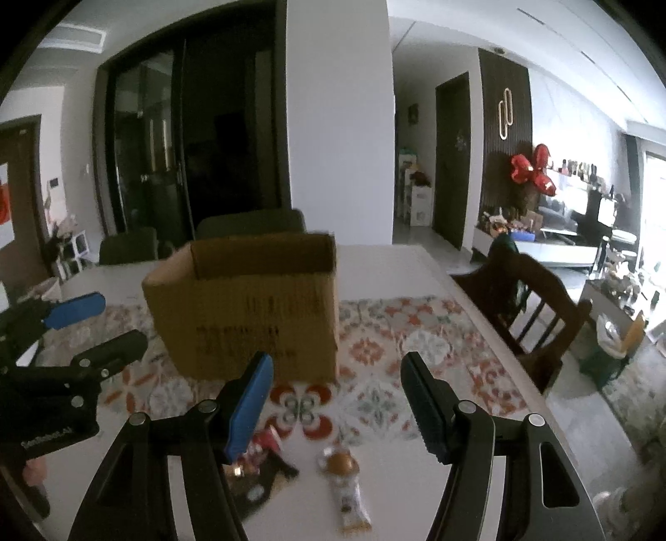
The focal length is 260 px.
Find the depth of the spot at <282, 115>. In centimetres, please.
~115.3 centimetres.

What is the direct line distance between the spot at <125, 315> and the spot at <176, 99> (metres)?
~1.547 metres.

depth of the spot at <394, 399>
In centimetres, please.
~28.5 centimetres.

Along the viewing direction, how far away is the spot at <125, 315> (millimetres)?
~442 millimetres.

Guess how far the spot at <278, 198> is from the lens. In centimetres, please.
~147.1 centimetres.

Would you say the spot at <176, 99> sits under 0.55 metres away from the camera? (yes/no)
No.

